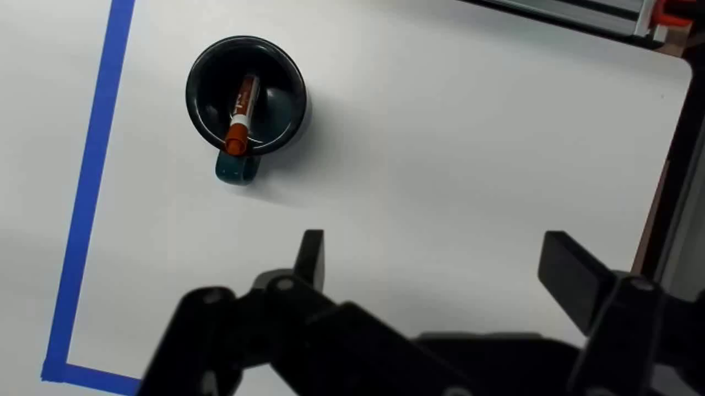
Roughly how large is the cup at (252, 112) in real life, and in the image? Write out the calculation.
True size ≈ 10.3 cm
Opposite edges: (220, 41), (271, 152)
Size in the image = √((271 − 220)² + (152 − 41)²) = 122 px
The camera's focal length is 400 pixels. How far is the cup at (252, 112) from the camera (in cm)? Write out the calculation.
Distance from the camera = focal length × true size / size in the image = 400 × 10.3 / 122 = 33.8 cm
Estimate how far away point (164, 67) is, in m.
0.43
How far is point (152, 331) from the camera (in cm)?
46.5
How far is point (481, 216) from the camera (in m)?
0.45
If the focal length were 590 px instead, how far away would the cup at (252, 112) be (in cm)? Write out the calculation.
Distance from the camera = focal length × true size / size in the image = 590 × 10.3 / 122 = 49.8 cm
